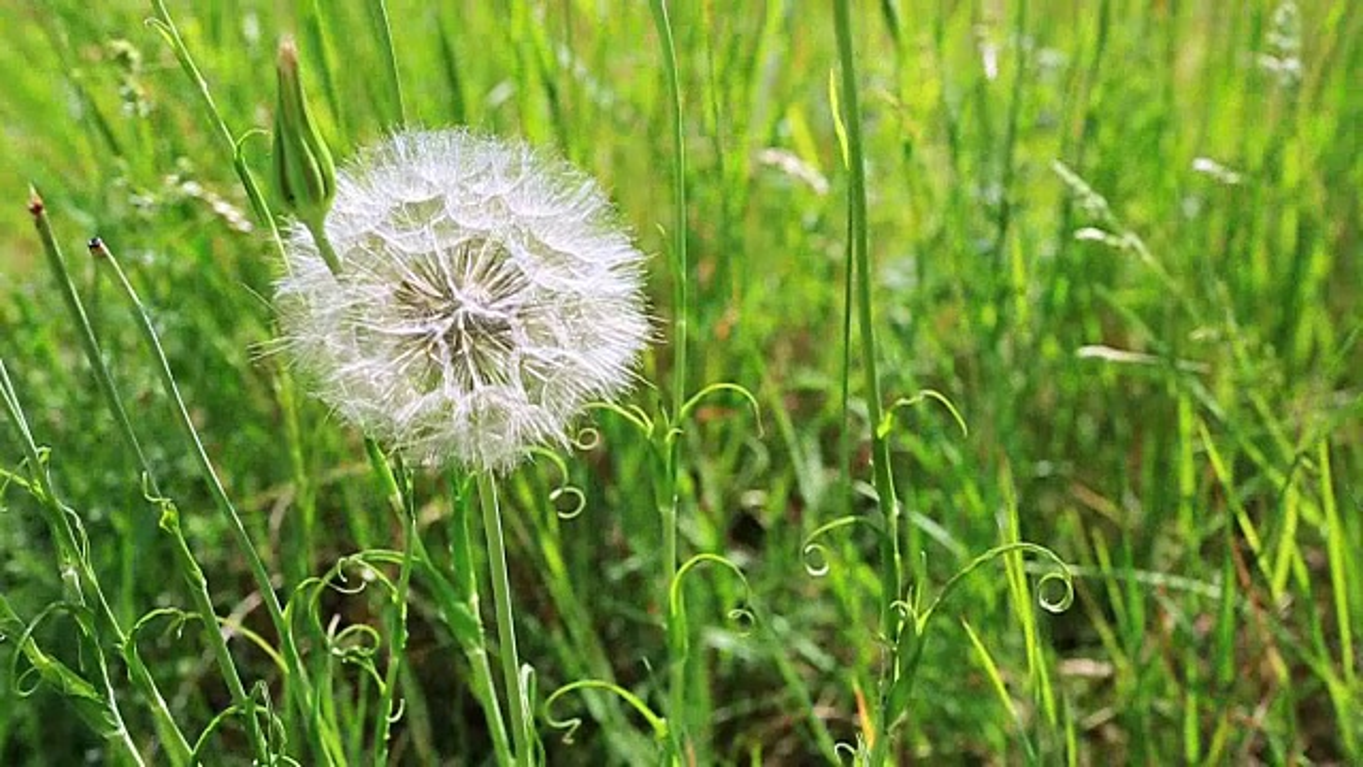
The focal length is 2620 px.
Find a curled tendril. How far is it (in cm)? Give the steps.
Location: (997, 555)
Edge pixels: (918, 616), (1070, 572)
Size in the image = √((1070 − 918)² + (616 − 572)²) = 158 px
True size ≈ 3.5 cm
Distance from the camera = focal length × true size ÷ size in the image = 2620 × 3.5 ÷ 158 = 58.0 cm
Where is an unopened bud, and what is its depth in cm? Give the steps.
Location: (301, 148)
Edge pixels: (284, 41), (314, 224)
Size in the image = √((314 − 284)² + (224 − 41)²) = 185 px
True size ≈ 3.5 cm
Distance from the camera = focal length × true size ÷ size in the image = 2620 × 3.5 ÷ 185 = 49.6 cm
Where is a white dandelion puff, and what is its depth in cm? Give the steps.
Location: (463, 301)
Edge pixels: (275, 292), (642, 309)
Size in the image = √((642 − 275)² + (309 − 292)²) = 367 px
True size ≈ 7.7 cm
Distance from the camera = focal length × true size ÷ size in the image = 2620 × 7.7 ÷ 367 = 55.0 cm
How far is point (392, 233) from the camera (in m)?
0.550
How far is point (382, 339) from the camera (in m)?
0.541
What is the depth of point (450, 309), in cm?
54.5
